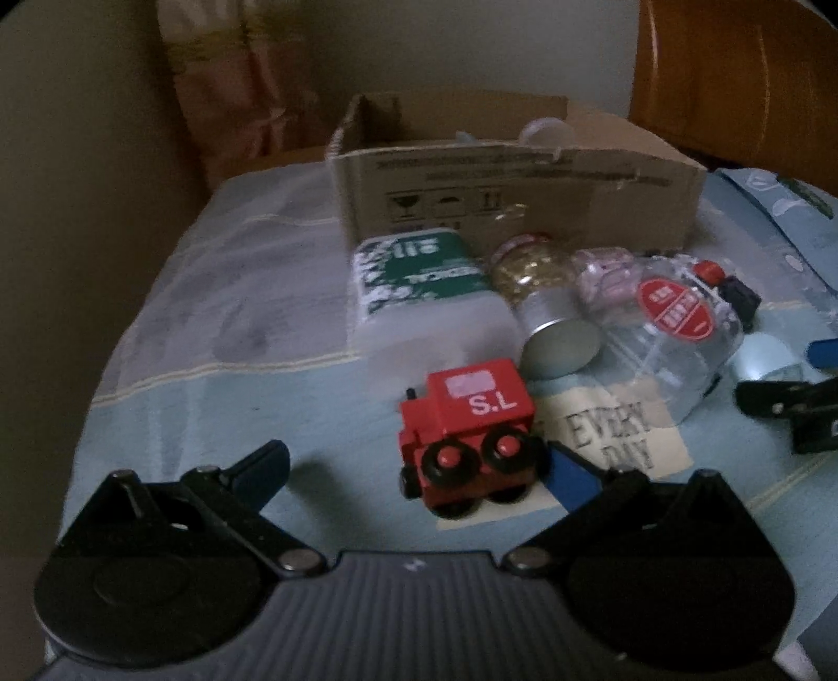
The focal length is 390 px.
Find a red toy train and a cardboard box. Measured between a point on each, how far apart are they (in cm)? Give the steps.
Red toy train: pixel (466, 443), depth ≈ 12.5 cm
Cardboard box: pixel (621, 187), depth ≈ 20.3 cm
Difference across the image ≈ 17.3 cm
Depth difference = 20.3 − 12.5 = 7.8 cm
Total distance = √(difference across the image² + depth difference²) = √(17.3² + 7.8²) = 19.0 cm
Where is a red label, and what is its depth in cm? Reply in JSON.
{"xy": [673, 306], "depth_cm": 15.3}
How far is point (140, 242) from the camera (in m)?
0.445
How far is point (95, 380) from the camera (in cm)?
34.9
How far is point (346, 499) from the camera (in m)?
0.144
